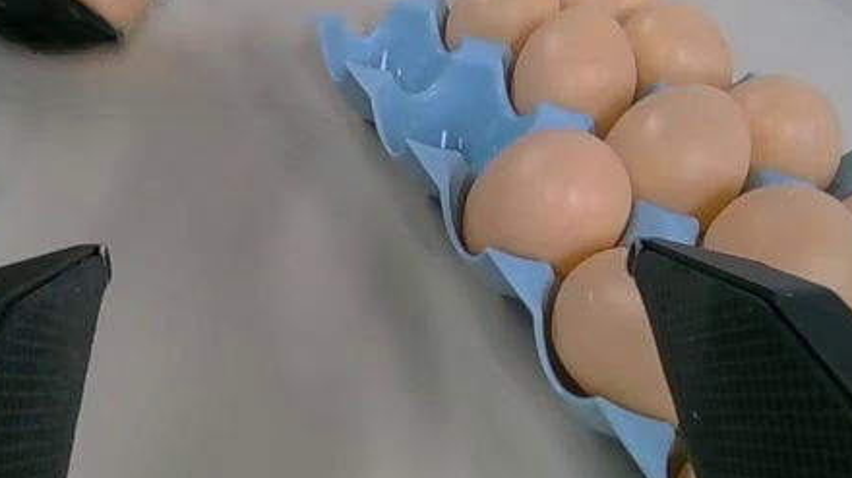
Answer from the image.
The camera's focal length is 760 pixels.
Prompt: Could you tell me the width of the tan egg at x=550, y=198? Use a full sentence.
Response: The span of the tan egg at x=550, y=198 from edge to edge is 4.2 cm.

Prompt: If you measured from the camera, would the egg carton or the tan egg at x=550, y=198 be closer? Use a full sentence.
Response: Comparing how far the egg carton and the tan egg at x=550, y=198 are from the camera, the nearer is the tan egg.

